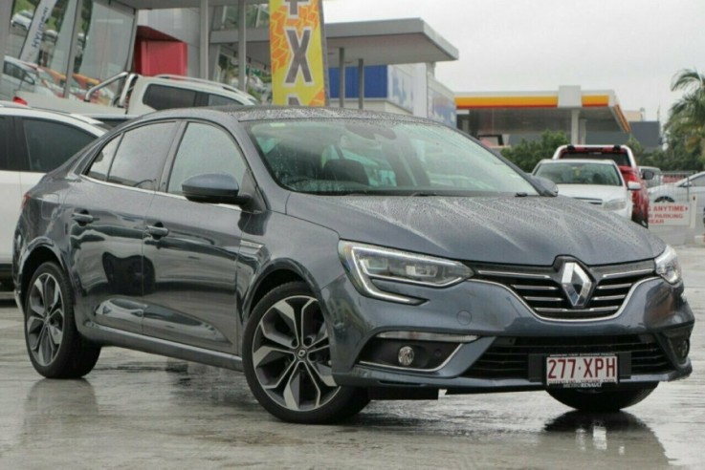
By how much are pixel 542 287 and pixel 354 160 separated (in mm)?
1475

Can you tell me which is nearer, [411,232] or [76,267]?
[411,232]

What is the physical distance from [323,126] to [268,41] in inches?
1512

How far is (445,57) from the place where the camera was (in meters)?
48.3

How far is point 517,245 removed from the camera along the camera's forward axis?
252 inches

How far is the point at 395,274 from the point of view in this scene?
6.34 metres

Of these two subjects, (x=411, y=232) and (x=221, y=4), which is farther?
(x=221, y=4)

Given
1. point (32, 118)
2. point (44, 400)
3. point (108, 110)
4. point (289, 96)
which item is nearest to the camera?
point (44, 400)

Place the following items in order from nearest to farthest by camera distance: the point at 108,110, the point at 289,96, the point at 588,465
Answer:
the point at 588,465, the point at 289,96, the point at 108,110

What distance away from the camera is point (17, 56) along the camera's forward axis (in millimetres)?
32312

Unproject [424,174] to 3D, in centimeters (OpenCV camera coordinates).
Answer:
(36, -31, 759)

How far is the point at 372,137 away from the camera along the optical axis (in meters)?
7.79

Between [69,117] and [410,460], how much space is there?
28.8 feet

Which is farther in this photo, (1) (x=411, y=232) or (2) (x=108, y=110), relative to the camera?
(2) (x=108, y=110)

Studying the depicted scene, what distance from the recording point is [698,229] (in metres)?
40.2

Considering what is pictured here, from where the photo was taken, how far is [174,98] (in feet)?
84.5

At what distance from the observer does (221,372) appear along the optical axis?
30.0 feet

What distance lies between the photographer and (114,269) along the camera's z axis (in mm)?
8086

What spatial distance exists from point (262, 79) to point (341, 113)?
4442 centimetres

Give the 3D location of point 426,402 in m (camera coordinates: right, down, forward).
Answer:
(0.38, 0.87, 7.74)

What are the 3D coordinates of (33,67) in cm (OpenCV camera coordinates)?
(-709, -374, 3334)

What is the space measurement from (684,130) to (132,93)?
49275 millimetres

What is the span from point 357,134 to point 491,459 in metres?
2.32
